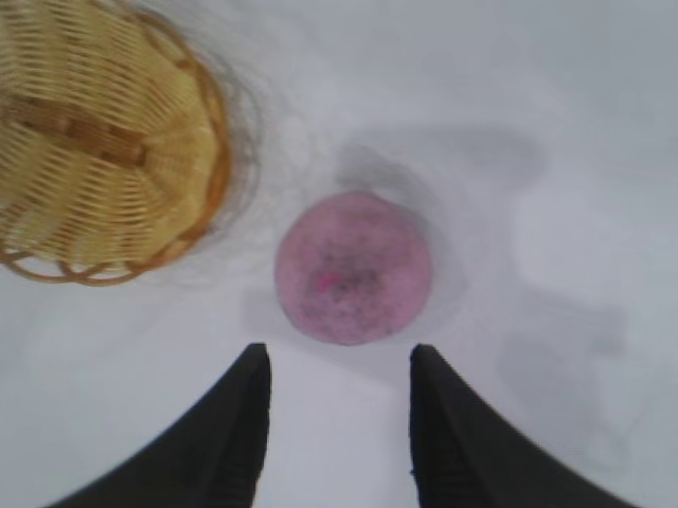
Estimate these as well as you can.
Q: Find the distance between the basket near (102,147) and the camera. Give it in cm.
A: 24.3 centimeters
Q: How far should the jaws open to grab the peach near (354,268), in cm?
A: 6.1 centimeters
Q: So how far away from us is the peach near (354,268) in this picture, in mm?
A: 190 millimeters
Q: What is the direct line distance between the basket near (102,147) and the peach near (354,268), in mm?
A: 133 millimeters
